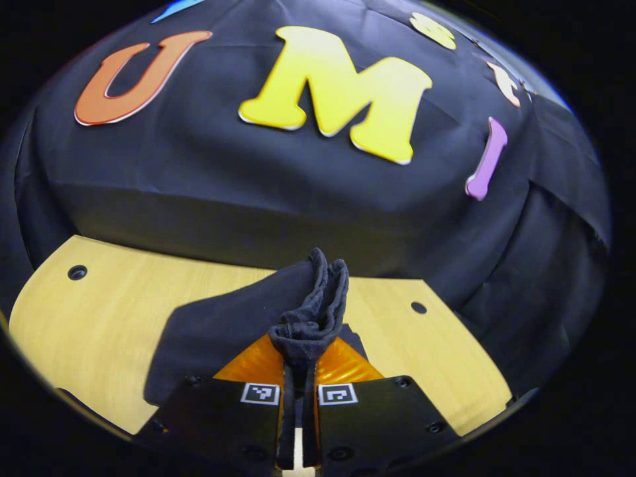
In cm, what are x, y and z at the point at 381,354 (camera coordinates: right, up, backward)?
(12.3, -24.5, -33.2)

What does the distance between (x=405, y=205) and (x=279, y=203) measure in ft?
0.893

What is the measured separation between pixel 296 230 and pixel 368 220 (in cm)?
15.2

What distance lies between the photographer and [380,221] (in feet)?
1.472

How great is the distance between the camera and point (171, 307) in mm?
309

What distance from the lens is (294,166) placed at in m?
0.346

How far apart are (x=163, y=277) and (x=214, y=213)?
20.8 cm

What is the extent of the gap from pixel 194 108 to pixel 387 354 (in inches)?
23.96

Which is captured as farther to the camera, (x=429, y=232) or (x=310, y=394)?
(x=429, y=232)

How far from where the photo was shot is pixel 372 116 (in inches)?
12.57

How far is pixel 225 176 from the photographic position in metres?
0.327

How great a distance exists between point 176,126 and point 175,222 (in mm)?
211

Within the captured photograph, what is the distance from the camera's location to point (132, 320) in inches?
9.31

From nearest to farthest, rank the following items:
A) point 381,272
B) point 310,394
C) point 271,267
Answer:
point 310,394, point 271,267, point 381,272

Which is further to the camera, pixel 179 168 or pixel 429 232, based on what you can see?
pixel 429 232

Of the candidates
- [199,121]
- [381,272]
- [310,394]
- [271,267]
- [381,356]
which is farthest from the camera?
[381,272]

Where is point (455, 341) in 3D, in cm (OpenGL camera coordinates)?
(37.5, -30.8, -41.6)

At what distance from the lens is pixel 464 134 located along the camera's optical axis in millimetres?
369

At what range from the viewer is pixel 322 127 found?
1.037ft

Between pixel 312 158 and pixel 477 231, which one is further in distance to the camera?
pixel 477 231

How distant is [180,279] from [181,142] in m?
0.321

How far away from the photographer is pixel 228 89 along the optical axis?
242 millimetres

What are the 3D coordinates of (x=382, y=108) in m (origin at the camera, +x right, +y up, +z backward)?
(0.125, 0.273, -0.313)
